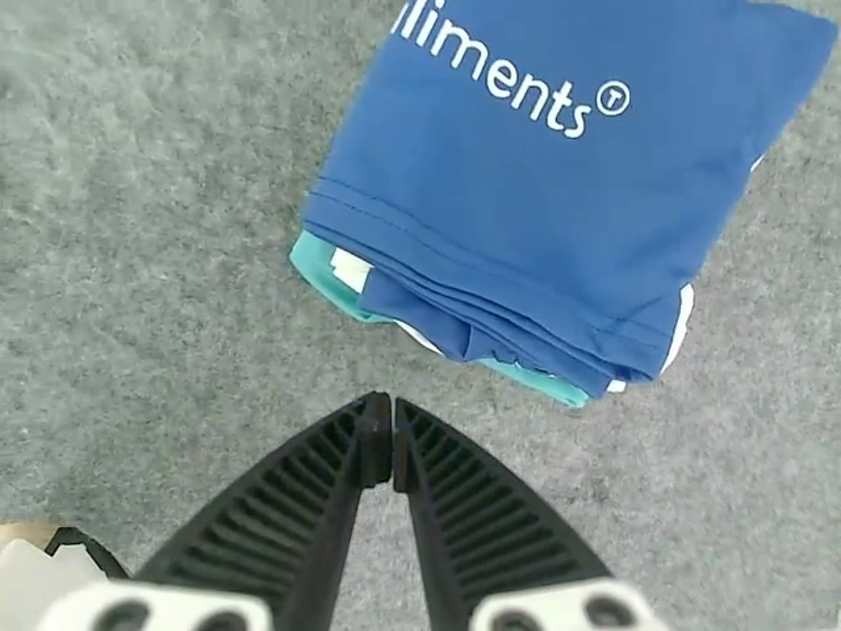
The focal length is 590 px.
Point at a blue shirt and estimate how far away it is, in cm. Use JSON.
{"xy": [565, 210], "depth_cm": 22.7}
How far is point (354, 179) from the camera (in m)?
0.213
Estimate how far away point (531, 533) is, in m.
0.089
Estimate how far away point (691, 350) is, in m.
0.329
